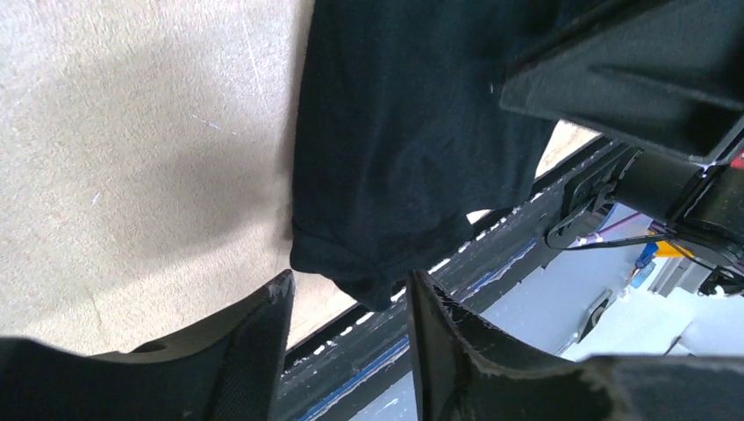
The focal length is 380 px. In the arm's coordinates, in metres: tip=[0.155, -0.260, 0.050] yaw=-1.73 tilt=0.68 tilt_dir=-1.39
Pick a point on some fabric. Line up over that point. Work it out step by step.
Fabric: at (414, 157)
Going straight down, the gripper lands at: (313, 233)
Offset right in the image ~ 0.057 m
Offset up in the image ~ 0.021 m
Image right, in the arm's axes = (cos(yaw), sin(yaw)) = (cos(-1.73), sin(-1.73)) = (-0.159, -0.987)
Image up, in the arm's axes = (-sin(yaw), cos(yaw)) = (0.987, -0.159)
Move = offset right * image right + offset up * image up = 0.057 * (-0.159, -0.987) + 0.021 * (0.987, -0.159) = (0.012, -0.060) m
Goal = tip + move = (0.155, -0.260) + (0.012, -0.060) = (0.167, -0.320) m
Length of the move = sqrt(0.012**2 + (-0.060)**2) = 0.061 m
Lined up already (within 0.02 m)? 0.061 >= 0.02, so no
